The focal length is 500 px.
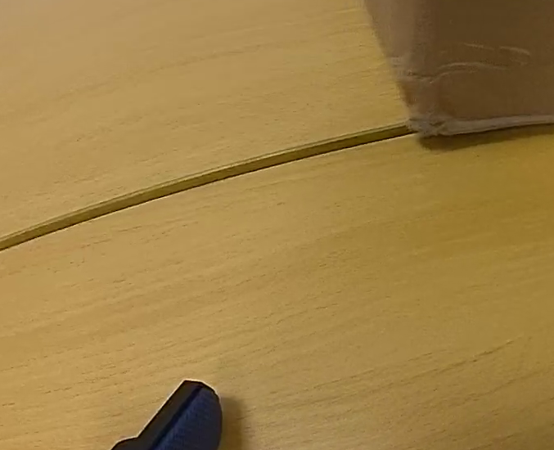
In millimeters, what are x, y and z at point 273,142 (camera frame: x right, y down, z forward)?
(-2, -36, 226)

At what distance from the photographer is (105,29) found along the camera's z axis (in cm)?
34.9

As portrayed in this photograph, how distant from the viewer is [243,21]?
0.999ft

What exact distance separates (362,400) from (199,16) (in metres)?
0.27

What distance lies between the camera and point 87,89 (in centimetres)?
29.9

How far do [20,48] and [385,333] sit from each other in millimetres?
396

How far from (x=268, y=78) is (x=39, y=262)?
0.14 metres

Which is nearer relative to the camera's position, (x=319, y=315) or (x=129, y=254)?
(x=319, y=315)

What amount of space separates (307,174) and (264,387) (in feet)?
0.30

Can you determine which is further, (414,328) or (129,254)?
(129,254)

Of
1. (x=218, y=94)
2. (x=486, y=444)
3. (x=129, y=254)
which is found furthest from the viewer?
(x=218, y=94)

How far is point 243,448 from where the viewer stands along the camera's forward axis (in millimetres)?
148

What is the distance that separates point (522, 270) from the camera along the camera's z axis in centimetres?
16.0

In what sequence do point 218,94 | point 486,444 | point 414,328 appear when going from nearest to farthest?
1. point 486,444
2. point 414,328
3. point 218,94

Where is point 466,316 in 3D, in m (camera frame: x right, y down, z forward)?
(0.061, 0.030, 0.155)

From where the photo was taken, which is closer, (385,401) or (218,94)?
(385,401)

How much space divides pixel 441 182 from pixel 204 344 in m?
0.11

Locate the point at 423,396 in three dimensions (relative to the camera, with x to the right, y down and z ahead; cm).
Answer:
(4.3, 5.3, 14.3)

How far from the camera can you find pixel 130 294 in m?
0.19

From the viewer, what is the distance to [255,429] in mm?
150

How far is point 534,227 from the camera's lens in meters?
0.17

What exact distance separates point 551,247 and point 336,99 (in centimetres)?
12.1

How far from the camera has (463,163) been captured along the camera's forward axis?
195mm
